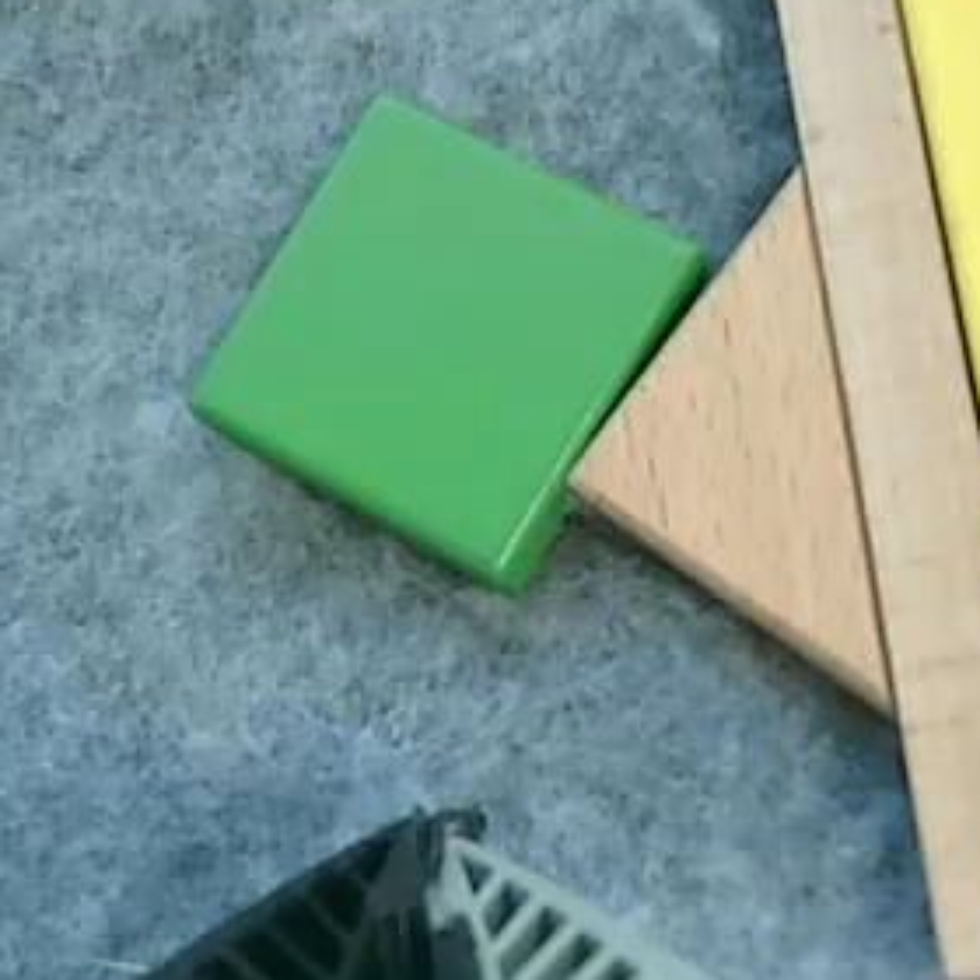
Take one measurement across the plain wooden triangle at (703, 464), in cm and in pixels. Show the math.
Physical size ≈ 2.4 cm
Edges: (572, 487), (844, 440)
Size in the image = √((844 - 572)² + (487 - 440)²) = 276 px
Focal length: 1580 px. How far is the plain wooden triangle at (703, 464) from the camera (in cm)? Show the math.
Distance from the camera = focal length · physical size / size in the image = 1580 · 2.4 / 276 = 13.7 cm
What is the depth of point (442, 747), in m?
0.15
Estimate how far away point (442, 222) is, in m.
0.15
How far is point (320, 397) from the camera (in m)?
0.15
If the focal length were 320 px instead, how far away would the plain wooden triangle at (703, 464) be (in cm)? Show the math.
Distance from the camera = focal length · physical size / size in the image = 320 · 2.4 / 276 = 2.8 cm
